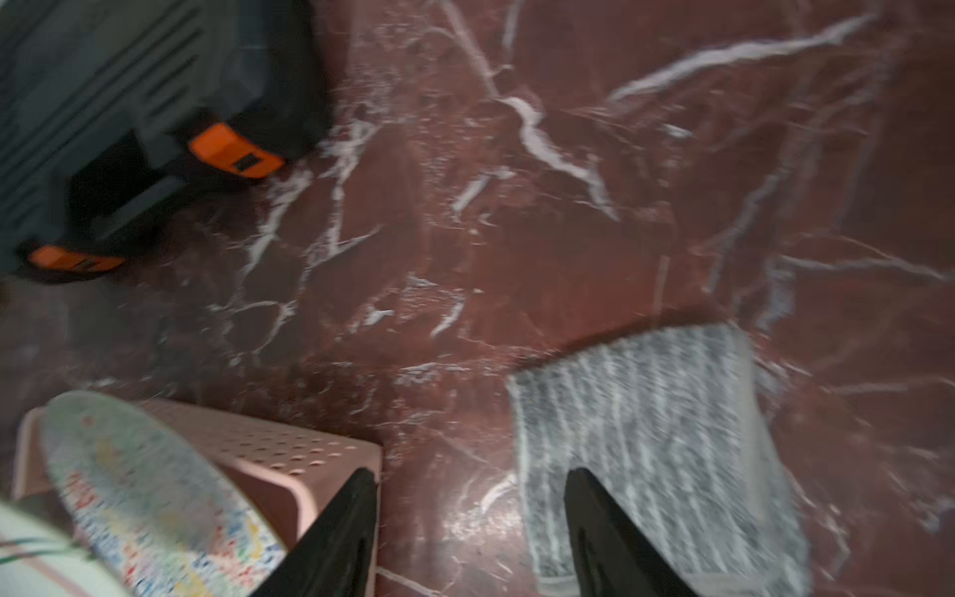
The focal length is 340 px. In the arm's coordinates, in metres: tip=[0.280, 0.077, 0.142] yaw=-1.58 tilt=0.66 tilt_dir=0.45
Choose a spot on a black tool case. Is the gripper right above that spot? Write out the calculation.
Black tool case: pixel (160, 100)
Spot straight below the gripper: (532, 409)
Error right in the image ~ -0.258 m
Error up in the image ~ 0.198 m
Image right, in the arm's axes = (cos(yaw), sin(yaw)) = (cos(-1.58), sin(-1.58)) = (-0.009, -1.000)
Image up, in the arm's axes = (-sin(yaw), cos(yaw)) = (1.000, -0.009)
Move = error right * image right + error up * image up = -0.258 * (-0.009, -1.000) + 0.198 * (1.000, -0.009) = (0.200, 0.256) m
Target = tip + move = (0.280, 0.077) + (0.200, 0.256) = (0.480, 0.333) m
Length of the move = sqrt(0.200**2 + 0.256**2) = 0.325 m
Lined up (within 0.02 m)? 0.325 >= 0.02, so no
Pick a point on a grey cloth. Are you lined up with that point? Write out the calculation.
Grey cloth: pixel (641, 409)
Spot straight below the gripper: (532, 409)
Error right in the image ~ 0.060 m
Error up in the image ~ 0.003 m
Image right, in the arm's axes = (cos(yaw), sin(yaw)) = (cos(-1.58), sin(-1.58)) = (-0.009, -1.000)
Image up, in the arm's axes = (-sin(yaw), cos(yaw)) = (1.000, -0.009)
Move = error right * image right + error up * image up = 0.060 * (-0.009, -1.000) + 0.003 * (1.000, -0.009) = (0.002, -0.060) m
Target = tip + move = (0.280, 0.077) + (0.002, -0.060) = (0.282, 0.017) m
Length of the move = sqrt(0.002**2 + (-0.060)**2) = 0.060 m
Lined up (within 0.02 m)? 0.060 >= 0.02, so no
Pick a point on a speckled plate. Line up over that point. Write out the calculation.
Speckled plate: pixel (170, 525)
Spot straight below the gripper: (532, 409)
Error right in the image ~ -0.261 m
Error up in the image ~ -0.090 m
Image right, in the arm's axes = (cos(yaw), sin(yaw)) = (cos(-1.58), sin(-1.58)) = (-0.009, -1.000)
Image up, in the arm's axes = (-sin(yaw), cos(yaw)) = (1.000, -0.009)
Move = error right * image right + error up * image up = -0.261 * (-0.009, -1.000) + (-0.090) * (1.000, -0.009) = (-0.088, 0.262) m
Target = tip + move = (0.280, 0.077) + (-0.088, 0.262) = (0.192, 0.339) m
Length of the move = sqrt((-0.088)**2 + 0.262**2) = 0.276 m
Already lined up (within 0.02 m)? 0.276 >= 0.02, so no
